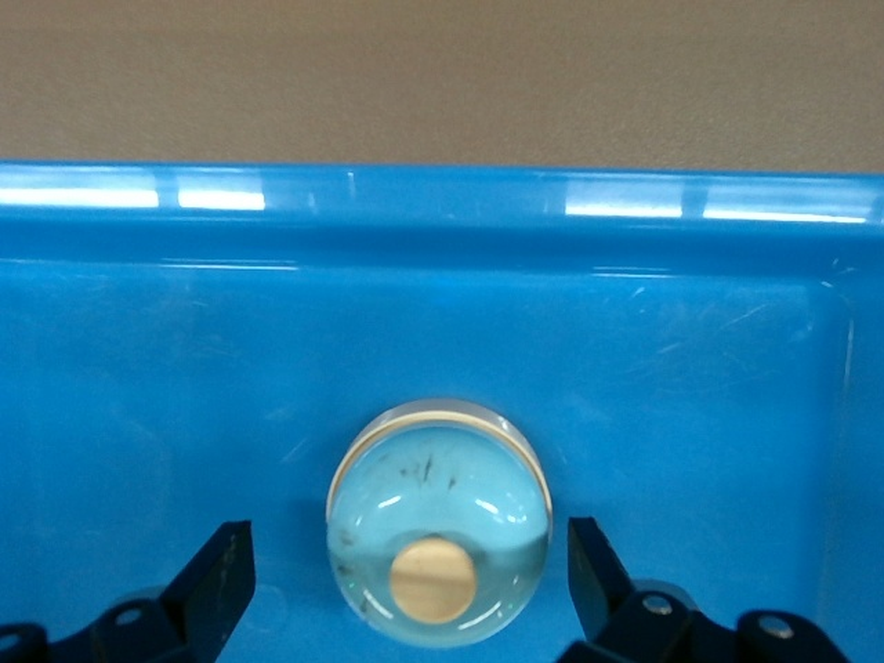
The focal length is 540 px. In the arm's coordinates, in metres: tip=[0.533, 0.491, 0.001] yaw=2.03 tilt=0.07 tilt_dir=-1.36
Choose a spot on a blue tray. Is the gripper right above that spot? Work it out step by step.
Blue tray: at (210, 325)
Where the gripper would land: (410, 528)
Gap right in the image ≈ -0.058 m
Gap up in the image ≈ 0.063 m
Image right, in the arm's axes = (cos(yaw), sin(yaw)) = (cos(2.03), sin(2.03)) = (-0.443, 0.896)
Image up, in the arm's axes = (-sin(yaw), cos(yaw)) = (-0.896, -0.443)
Move = gap right × image right + gap up × image up = -0.058 × (-0.443, 0.896) + 0.063 × (-0.896, -0.443) = (-0.031, -0.080) m
Target = tip + move = (0.533, 0.491) + (-0.031, -0.080) = (0.502, 0.411) m
Distance to move = √((-0.031)² + (-0.080)²) = 0.086 m
Lined up (within 0.02 m)? 0.086 ≥ 0.02, so no
